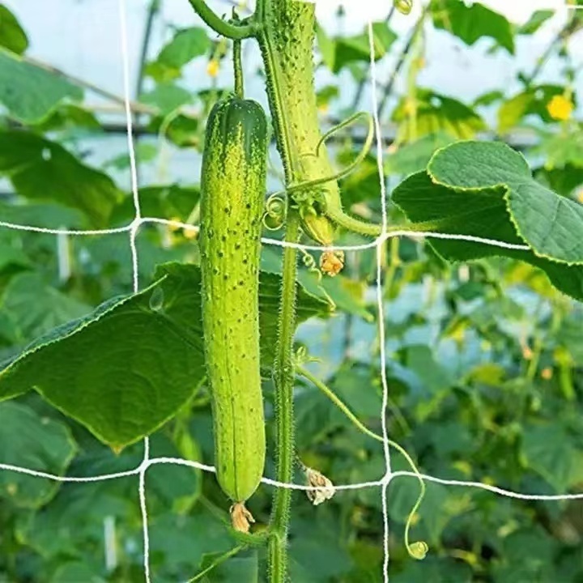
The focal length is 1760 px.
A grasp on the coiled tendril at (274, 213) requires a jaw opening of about 0.012 m.
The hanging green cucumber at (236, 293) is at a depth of 0.915 m.
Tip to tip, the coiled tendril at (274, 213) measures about 0.021 m.
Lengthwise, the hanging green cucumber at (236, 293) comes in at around 0.222 m.
